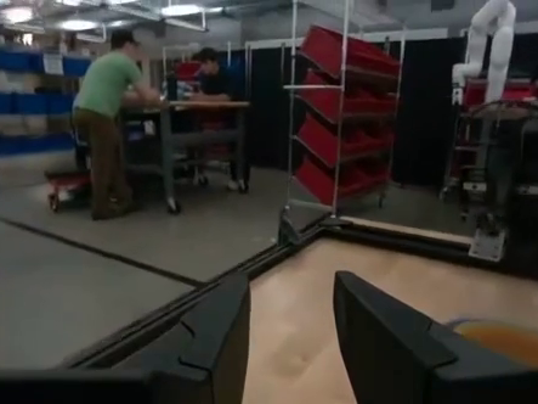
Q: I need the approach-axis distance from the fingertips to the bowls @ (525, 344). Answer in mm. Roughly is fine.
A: Along the gripper's pointing direction, the bowls @ (525, 344) lies ahead of the fingertips by 203 mm.
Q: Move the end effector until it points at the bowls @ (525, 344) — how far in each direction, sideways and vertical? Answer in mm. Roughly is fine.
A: The planar move that aligns the end effector with the bowls @ (525, 344) is 233 mm right and 172 mm down.
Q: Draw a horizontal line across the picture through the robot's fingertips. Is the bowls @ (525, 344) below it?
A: Yes.
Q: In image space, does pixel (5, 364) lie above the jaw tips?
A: No.
